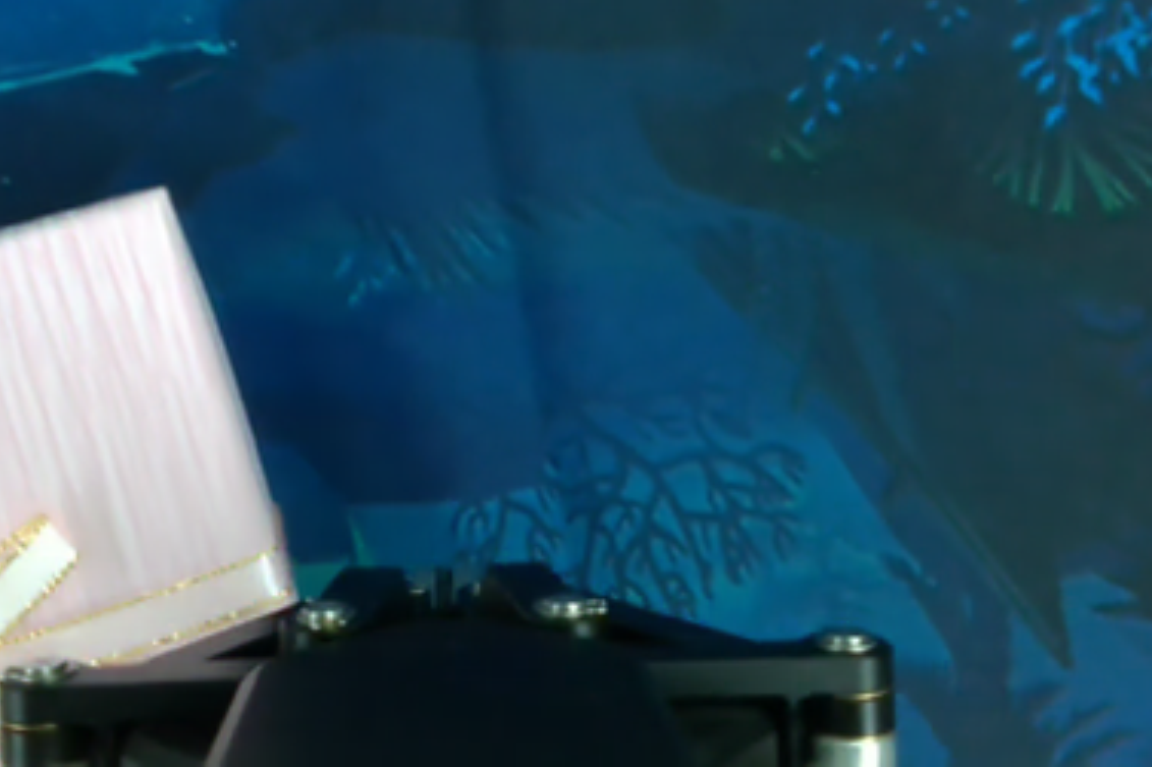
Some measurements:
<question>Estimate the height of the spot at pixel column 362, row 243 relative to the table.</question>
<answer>About 0.0 cm</answer>
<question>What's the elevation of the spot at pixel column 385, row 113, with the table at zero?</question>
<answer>About 0.0 cm</answer>
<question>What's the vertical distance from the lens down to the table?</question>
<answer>About 30.0 cm</answer>
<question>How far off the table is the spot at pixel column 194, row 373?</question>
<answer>About 5.7 cm</answer>
